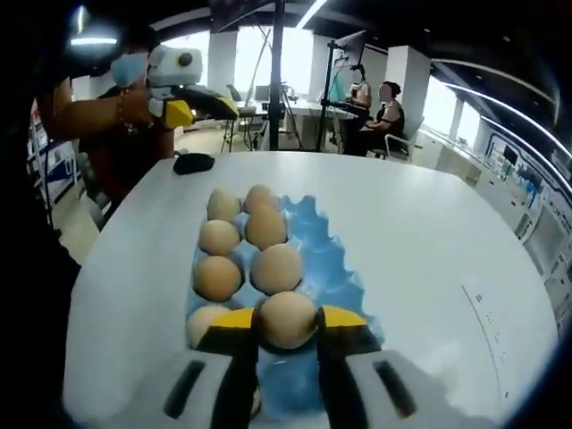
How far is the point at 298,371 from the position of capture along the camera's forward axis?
95 millimetres

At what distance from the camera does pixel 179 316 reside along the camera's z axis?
0.451 feet

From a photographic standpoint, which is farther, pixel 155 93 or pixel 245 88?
pixel 245 88

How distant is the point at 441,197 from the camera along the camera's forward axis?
0.39 meters

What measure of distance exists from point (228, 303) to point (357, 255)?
0.532 ft

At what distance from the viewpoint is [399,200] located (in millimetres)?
338

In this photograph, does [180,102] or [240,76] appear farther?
[240,76]

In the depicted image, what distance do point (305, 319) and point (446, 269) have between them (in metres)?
0.25

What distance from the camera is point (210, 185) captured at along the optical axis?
322 millimetres

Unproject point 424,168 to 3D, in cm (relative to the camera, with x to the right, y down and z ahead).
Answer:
(51.2, -19.5, 56.0)

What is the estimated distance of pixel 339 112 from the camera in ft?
5.17

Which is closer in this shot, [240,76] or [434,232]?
[434,232]

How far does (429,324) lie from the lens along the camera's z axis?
140 millimetres

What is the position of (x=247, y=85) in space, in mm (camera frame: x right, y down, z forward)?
(-881, -2825, 3135)

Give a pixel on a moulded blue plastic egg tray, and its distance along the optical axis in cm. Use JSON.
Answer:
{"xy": [323, 268], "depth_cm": 17.5}

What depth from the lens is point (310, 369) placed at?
0.316 ft

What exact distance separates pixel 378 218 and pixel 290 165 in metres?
0.23

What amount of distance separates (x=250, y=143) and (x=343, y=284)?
2124 mm
